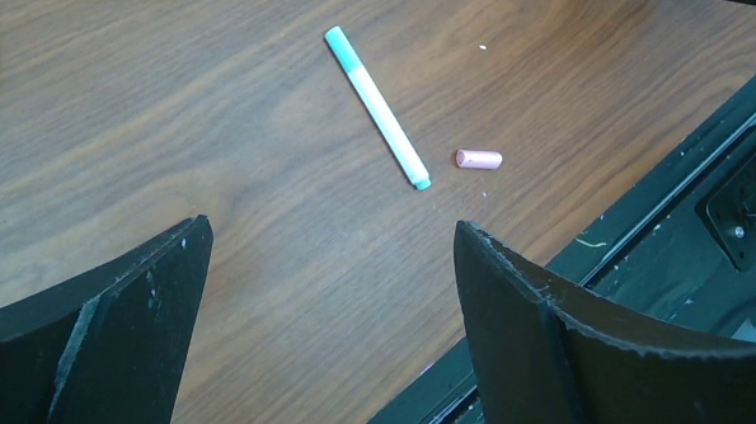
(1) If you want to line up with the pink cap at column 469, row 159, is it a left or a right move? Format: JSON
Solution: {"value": "right"}
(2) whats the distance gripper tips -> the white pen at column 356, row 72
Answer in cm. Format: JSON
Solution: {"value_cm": 19.6}
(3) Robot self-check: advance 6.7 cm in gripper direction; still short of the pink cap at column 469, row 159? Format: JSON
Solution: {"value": true}
